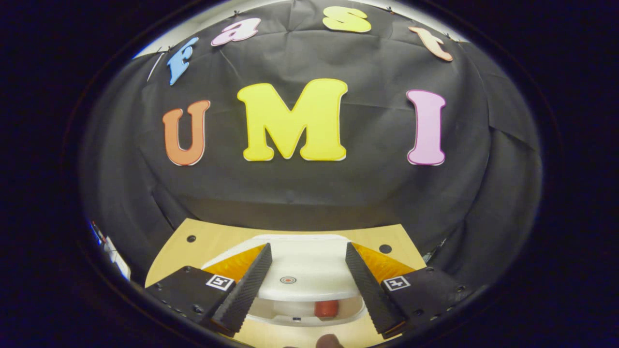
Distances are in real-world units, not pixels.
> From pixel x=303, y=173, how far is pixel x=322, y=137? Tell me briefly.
~14.3 cm
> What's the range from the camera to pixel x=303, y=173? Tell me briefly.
Approximately 50.7 cm.
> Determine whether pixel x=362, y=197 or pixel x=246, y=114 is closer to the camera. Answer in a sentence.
I'd say pixel x=246, y=114.
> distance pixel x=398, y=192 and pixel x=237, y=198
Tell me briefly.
Estimated: 61.0 cm.
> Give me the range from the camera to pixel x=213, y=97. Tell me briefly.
About 39.6 cm.
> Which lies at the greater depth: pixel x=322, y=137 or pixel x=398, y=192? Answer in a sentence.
Pixel x=398, y=192 is farther.
